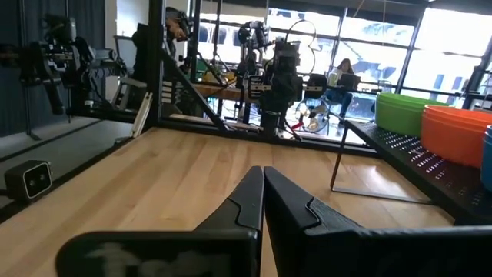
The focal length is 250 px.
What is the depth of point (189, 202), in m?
0.423
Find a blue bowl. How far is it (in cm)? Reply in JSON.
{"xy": [486, 170], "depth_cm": 24.0}
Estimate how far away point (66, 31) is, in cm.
68.2
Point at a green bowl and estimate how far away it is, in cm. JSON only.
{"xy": [398, 119], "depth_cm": 42.3}
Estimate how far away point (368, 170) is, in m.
0.666
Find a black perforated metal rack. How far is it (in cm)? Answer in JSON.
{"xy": [447, 180], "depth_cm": 25.8}
